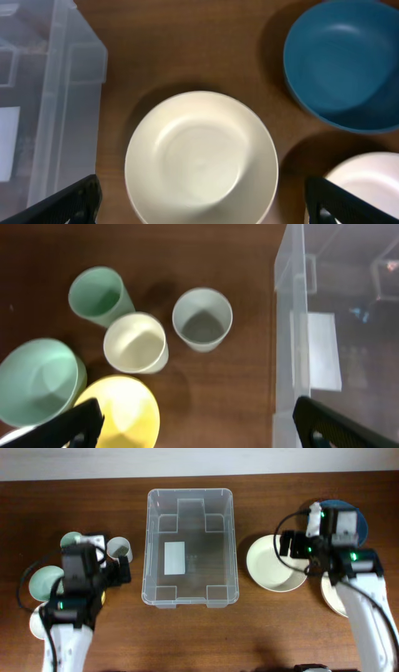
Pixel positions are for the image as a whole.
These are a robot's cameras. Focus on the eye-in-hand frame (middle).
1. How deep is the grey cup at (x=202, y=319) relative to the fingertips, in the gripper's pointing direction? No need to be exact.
Looks like 25 centimeters.
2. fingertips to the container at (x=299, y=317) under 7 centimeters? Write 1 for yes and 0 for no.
0
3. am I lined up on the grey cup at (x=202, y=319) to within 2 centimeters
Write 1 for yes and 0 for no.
0
